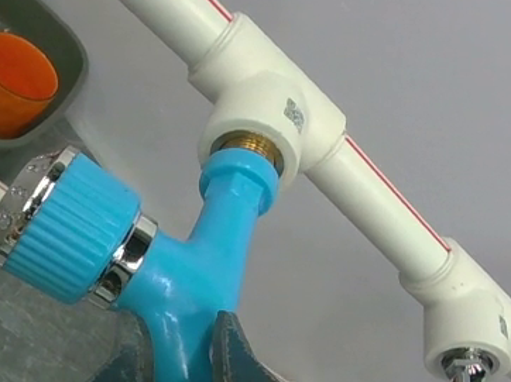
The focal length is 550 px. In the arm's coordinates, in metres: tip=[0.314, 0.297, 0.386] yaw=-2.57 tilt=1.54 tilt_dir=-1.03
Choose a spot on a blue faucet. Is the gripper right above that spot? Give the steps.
Blue faucet: at (74, 234)
Where the gripper would land: (190, 327)
Offset right in the image ≈ -0.042 m
Offset up in the image ≈ 0.005 m
Image right, in the arm's axes = (cos(yaw), sin(yaw)) = (cos(-2.57), sin(-2.57)) = (-0.841, -0.541)
Image up, in the arm's axes = (-sin(yaw), cos(yaw)) = (0.541, -0.841)
Move = offset right × image right + offset up × image up = -0.042 × (-0.841, -0.541) + 0.005 × (0.541, -0.841) = (0.038, 0.019) m
Target = tip + move = (0.314, 0.297) + (0.038, 0.019) = (0.352, 0.316) m
Length of the move = √(0.038² + 0.019²) = 0.042 m
Lined up (within 0.02 m)? 0.042 ≥ 0.02, so no
